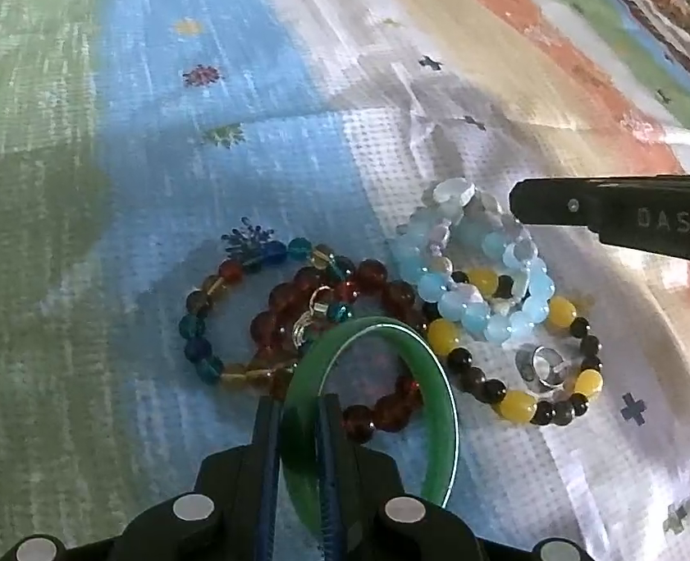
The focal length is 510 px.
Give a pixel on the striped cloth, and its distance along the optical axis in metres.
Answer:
[1,208], 0.177 metres

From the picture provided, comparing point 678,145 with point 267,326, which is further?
point 678,145

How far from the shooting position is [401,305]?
0.649 feet

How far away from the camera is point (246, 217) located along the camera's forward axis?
205mm

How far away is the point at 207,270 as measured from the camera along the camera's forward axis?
189 mm

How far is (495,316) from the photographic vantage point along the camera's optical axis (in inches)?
7.78

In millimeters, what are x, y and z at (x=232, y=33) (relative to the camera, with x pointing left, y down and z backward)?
(65, -151, -276)

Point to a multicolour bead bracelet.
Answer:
(223,314)

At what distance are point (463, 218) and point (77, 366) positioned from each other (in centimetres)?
17.7

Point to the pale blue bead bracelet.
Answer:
(485, 274)

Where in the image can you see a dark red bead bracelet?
[372,274]

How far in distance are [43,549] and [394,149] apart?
226 mm

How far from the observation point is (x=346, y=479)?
88 mm

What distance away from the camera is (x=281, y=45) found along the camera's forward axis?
0.28 metres

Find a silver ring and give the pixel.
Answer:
[538, 365]

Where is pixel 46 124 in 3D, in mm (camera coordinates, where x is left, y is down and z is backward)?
(144, -78, -207)

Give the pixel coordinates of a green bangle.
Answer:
(431, 397)

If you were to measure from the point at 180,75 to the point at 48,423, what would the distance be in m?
0.19

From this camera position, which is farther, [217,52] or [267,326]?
[217,52]

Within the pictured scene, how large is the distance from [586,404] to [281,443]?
13.7 cm

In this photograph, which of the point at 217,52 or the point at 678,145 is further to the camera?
the point at 678,145

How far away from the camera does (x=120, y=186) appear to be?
197mm

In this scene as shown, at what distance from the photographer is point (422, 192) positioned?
0.781 ft
